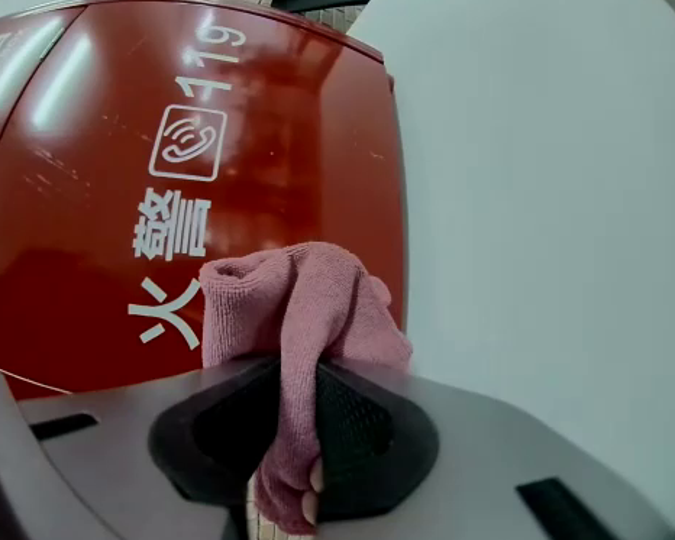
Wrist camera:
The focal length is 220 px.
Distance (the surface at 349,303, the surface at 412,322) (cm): 8.1
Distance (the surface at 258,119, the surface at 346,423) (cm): 16.0
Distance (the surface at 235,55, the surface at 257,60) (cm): 1.6
